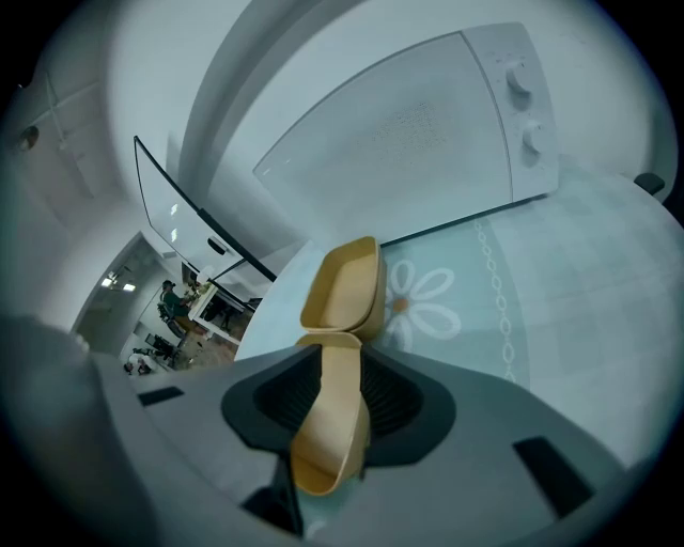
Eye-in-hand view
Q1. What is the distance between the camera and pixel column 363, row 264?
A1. around 296 millimetres

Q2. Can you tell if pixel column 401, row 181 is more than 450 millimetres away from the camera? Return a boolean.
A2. false

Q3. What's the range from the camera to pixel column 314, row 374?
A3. around 93 millimetres

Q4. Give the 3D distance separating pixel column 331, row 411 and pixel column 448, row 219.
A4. around 315 millimetres

